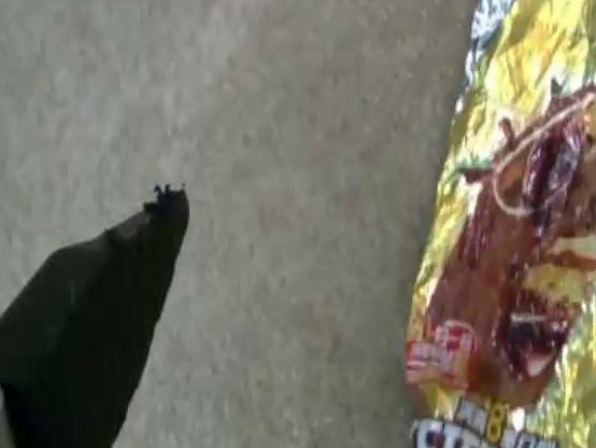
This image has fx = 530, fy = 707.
* **the spot at 99,154 camera range:** 9in
* **range to the spot at 20,206:** 9in
* **the gold-brown wrapper at 554,199 observed depth:** 6in
* **the spot at 329,166 camera distance:** 8in
